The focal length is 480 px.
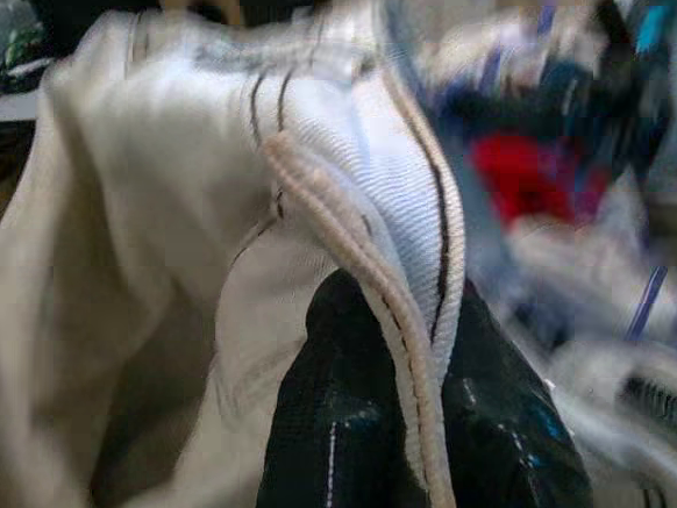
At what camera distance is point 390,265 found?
60 mm

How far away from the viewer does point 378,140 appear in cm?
7.8

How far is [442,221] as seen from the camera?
2.62 inches

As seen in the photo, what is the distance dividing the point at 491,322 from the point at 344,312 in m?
0.020

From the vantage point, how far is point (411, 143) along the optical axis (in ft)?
0.249

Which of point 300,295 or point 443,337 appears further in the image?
point 300,295

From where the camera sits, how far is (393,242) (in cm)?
6.4

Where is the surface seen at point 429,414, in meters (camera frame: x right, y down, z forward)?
(0.011, 0.020, 0.058)

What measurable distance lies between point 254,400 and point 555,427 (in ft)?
0.217

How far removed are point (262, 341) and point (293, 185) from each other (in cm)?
5.4

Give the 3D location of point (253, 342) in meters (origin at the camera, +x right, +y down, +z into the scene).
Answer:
(-0.020, 0.021, 0.110)

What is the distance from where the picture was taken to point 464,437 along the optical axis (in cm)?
5.7

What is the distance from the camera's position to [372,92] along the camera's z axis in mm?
91

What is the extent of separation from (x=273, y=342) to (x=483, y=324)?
56 mm

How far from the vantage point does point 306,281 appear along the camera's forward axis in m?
0.101

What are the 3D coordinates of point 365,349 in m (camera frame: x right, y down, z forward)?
(0.004, 0.012, 0.061)

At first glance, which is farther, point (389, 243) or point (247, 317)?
point (247, 317)

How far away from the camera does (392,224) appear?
0.065 meters

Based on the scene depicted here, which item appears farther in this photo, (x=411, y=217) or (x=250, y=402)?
(x=250, y=402)

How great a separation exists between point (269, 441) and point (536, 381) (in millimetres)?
36

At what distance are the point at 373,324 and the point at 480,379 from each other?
15mm
